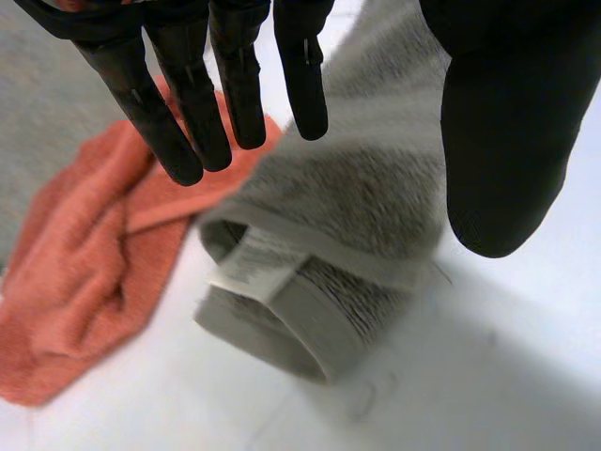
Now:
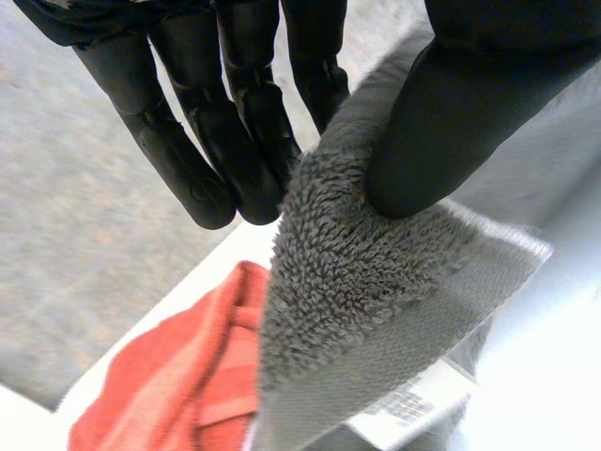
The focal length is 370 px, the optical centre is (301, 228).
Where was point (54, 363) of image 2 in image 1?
out of view
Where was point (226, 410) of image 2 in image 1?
[157, 215]
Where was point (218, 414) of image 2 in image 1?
[147, 220]
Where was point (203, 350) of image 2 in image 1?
[126, 156]
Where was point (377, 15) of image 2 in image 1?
out of view
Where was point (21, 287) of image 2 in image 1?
out of view
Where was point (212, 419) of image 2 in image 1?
[141, 225]
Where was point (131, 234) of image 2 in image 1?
[53, 74]
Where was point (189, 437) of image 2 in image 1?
[111, 239]
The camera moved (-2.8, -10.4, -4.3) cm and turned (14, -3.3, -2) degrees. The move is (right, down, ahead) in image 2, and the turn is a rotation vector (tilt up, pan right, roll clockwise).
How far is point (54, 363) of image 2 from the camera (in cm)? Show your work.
Match in image 1: out of view, so can't triangulate
Depth by eye ~ 58.6 cm
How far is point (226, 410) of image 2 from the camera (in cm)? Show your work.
Match in image 1: (157, 215)
Lens distortion: small
Corrected for the turn = (157, 215) rotated by (-14, 3.3, 2) degrees = (177, 301)
Disparity in y = 301 - 410 = -109 px
Pixels from centre = 301 - 228 = 73 px
Depth = (focal length * move down - pixels from centre * move ahead) / disparity = (370 * (-10.4) - 73 * (-4.3)) / (-109) = (-3848 - (-313.9)) / (-109) = -3534.1 / (-109) = 32.4 cm
